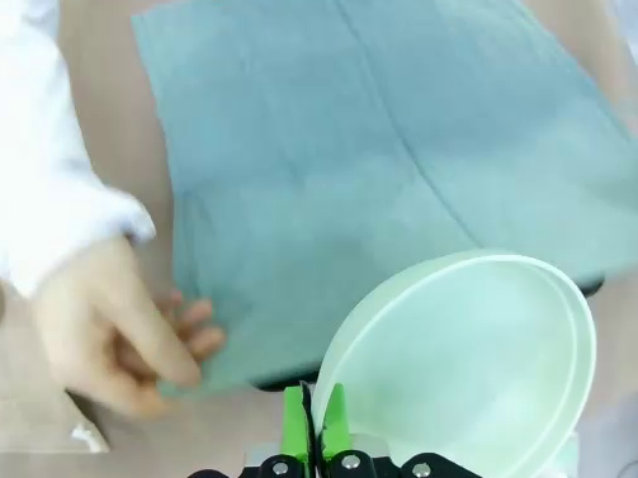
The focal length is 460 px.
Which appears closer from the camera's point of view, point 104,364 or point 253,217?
point 104,364

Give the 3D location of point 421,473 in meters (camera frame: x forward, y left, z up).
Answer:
(0.095, -0.024, -0.054)

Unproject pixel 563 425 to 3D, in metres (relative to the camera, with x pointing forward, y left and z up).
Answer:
(0.166, -0.105, -0.078)

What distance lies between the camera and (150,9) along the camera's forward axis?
385 mm

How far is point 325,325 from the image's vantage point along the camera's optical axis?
1.235 ft

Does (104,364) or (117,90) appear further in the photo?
(117,90)

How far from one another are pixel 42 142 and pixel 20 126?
0.69 inches

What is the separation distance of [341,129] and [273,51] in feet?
0.33

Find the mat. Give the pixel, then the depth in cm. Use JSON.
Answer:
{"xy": [396, 151], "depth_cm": 41.9}

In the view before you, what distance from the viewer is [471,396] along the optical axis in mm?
173

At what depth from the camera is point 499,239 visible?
395 mm

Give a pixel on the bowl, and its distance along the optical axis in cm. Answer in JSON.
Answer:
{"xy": [466, 353], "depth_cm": 16.9}

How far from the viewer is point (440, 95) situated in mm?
429

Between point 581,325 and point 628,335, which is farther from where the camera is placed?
point 628,335

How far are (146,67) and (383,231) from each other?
0.870 ft

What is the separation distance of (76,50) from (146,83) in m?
0.08

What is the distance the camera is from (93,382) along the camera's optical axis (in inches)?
9.37

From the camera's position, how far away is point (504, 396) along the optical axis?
0.570 ft

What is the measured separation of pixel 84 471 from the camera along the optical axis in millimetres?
397
